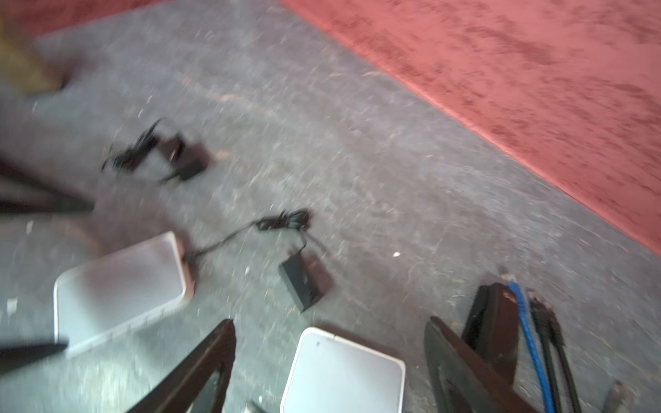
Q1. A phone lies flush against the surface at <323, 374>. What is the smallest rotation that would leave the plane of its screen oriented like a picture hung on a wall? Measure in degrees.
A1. 89

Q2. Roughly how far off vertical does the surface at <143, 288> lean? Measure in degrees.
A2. 89

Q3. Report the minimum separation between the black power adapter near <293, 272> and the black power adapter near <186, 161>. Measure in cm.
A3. 16.3

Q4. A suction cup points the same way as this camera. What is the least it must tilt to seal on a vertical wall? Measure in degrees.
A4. 61

